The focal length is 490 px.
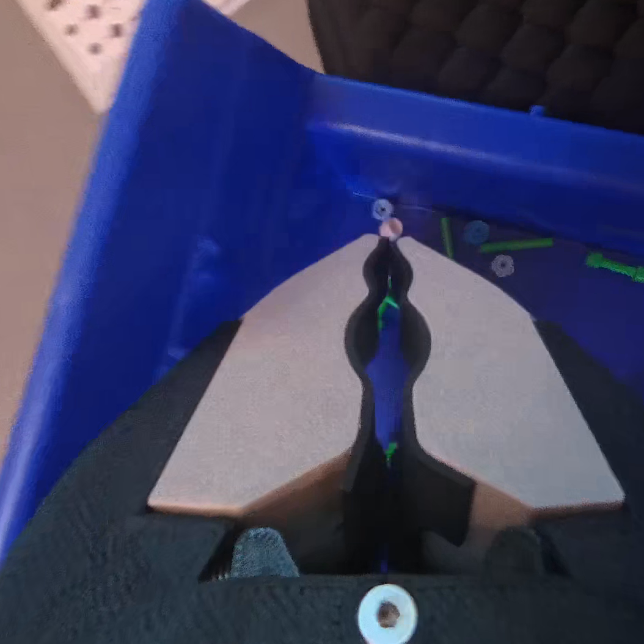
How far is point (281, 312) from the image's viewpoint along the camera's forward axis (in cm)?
10.0

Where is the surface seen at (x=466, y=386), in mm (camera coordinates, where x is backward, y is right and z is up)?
(-80, 24, -10)

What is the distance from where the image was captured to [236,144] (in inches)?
4.19

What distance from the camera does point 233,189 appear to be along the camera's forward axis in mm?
110

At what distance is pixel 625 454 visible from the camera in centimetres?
6.6

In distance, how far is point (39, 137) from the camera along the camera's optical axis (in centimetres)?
20.6

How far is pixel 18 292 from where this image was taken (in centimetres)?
20.8

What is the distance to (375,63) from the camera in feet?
0.51

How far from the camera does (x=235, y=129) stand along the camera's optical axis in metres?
0.10

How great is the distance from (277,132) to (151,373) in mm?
62

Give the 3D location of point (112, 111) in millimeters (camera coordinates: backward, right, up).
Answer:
(-83, -33, 35)

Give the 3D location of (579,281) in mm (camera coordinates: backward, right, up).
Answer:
(-153, 86, 14)

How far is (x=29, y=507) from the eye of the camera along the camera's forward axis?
3.40 inches
